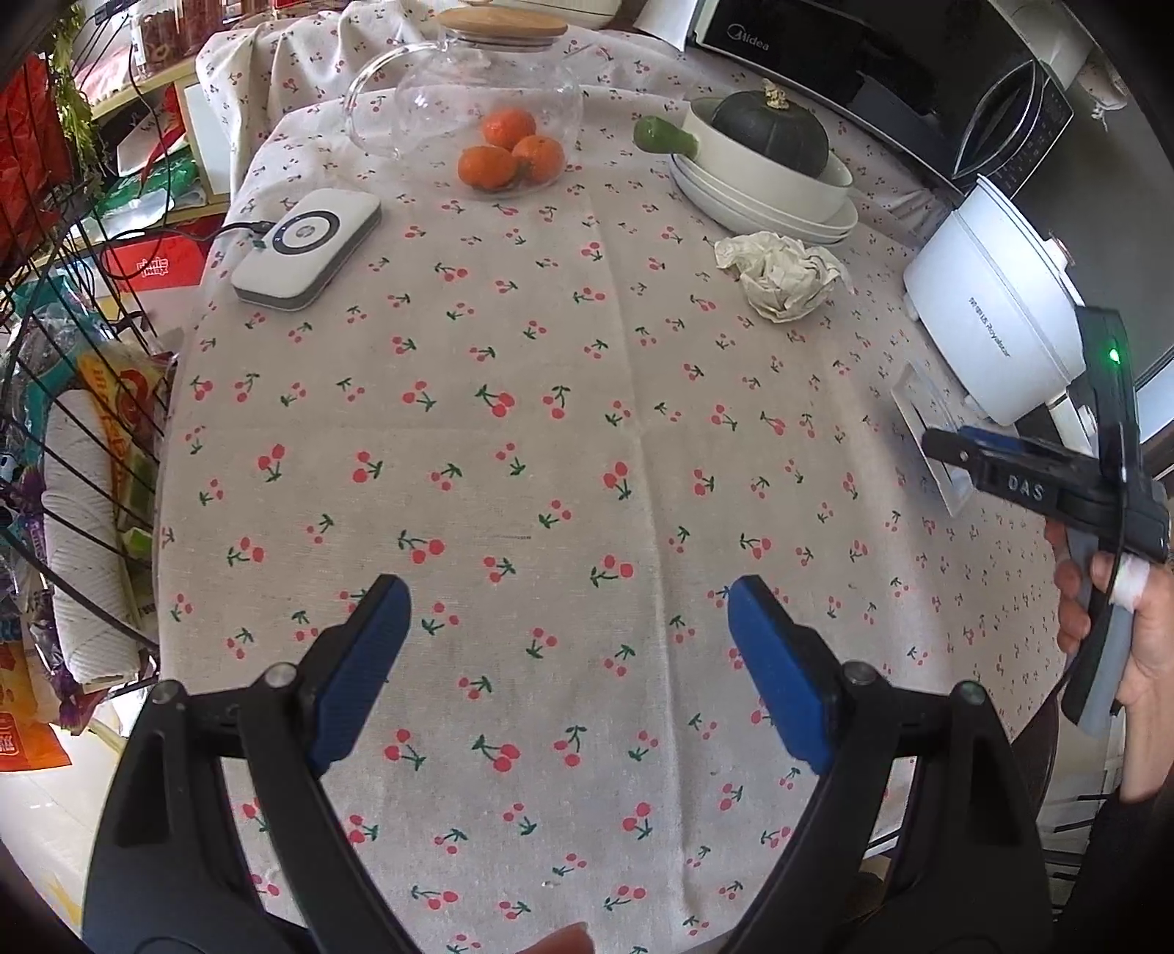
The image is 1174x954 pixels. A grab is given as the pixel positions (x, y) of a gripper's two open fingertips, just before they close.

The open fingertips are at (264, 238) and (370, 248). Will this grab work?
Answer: Yes

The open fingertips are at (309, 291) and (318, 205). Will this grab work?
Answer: No

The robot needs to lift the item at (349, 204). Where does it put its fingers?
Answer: [[262, 235], [373, 253]]

